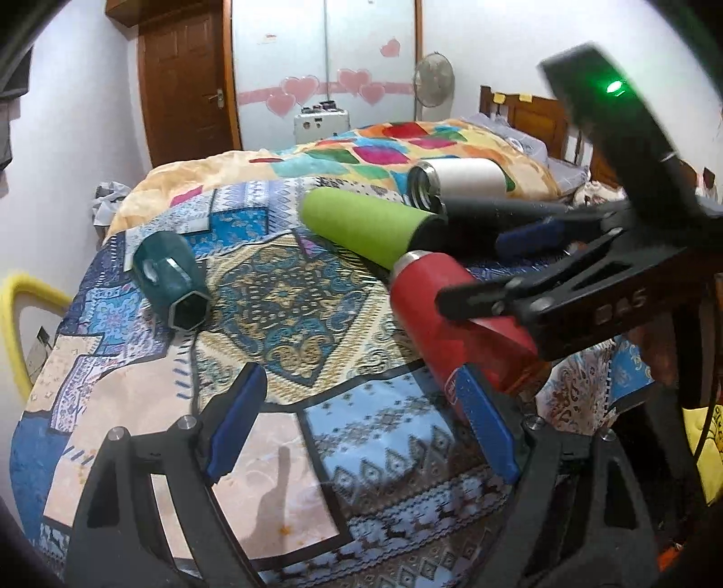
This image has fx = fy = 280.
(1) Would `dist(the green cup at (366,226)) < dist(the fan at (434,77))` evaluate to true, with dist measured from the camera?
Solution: yes
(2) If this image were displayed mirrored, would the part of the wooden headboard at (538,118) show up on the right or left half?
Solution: left
